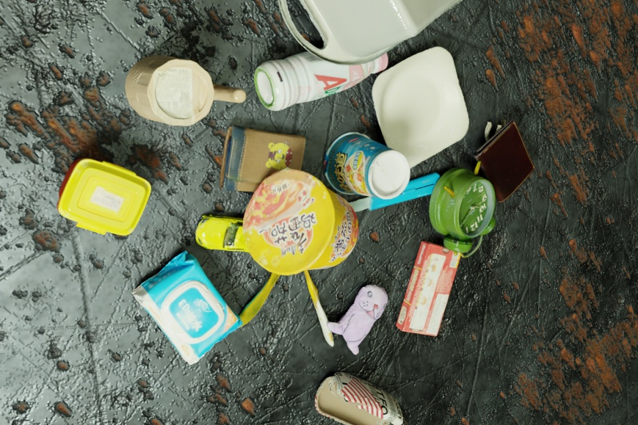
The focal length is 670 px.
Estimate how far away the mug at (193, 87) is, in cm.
82.9
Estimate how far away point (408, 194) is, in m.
1.064
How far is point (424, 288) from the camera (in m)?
1.125
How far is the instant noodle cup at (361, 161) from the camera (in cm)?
98.6
